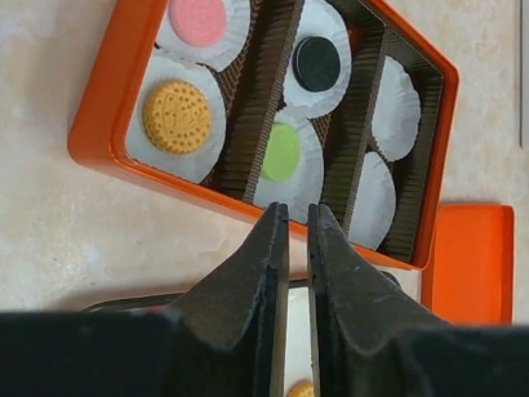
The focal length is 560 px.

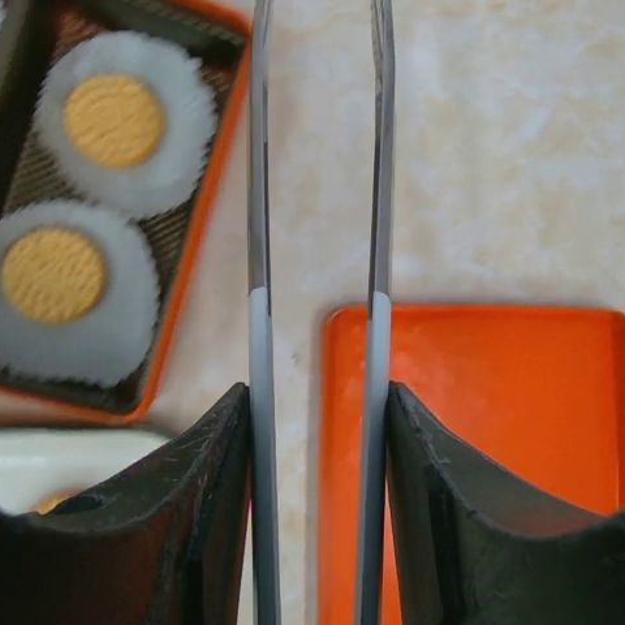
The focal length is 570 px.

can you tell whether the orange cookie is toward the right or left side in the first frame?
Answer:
Left.
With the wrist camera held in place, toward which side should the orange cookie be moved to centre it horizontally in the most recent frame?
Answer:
Right.
